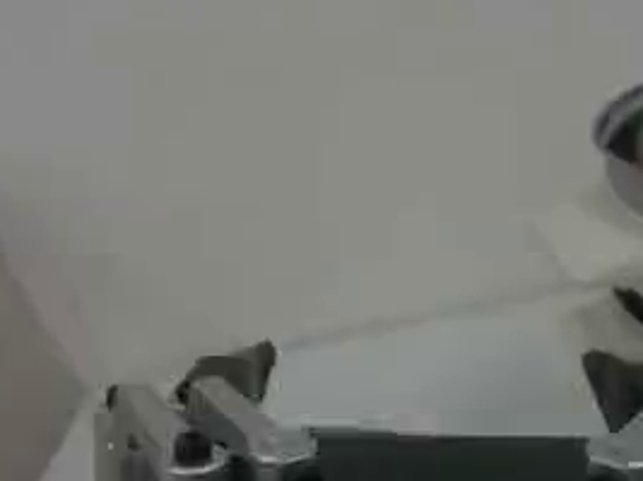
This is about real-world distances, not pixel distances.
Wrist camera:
> Distance between point (523, 138) and point (85, 441) please
Tell me briefly.
The estimated distance from point (85, 441) to point (523, 138) is 0.437 meters.
> how far point (102, 292) from point (514, 212)
Tell me briefly.
Point (102, 292) and point (514, 212) sit about 0.371 meters from each other.
> What's the range from the camera to point (102, 292)? Tell me briefly.
Measured from the camera, point (102, 292) is 0.733 meters away.
> How far is point (172, 99) from me, looking through this camera? Tell me briefly.
The z-distance from the camera to point (172, 99) is 0.665 meters.
> Quick check: how far is point (275, 191) from point (172, 99)? Answer in a sentence.
The direct distance between point (275, 191) and point (172, 99) works out to 0.115 meters.
> Depth of point (32, 186) from the viewer? Tell me briefly.
The depth of point (32, 186) is 0.698 meters.
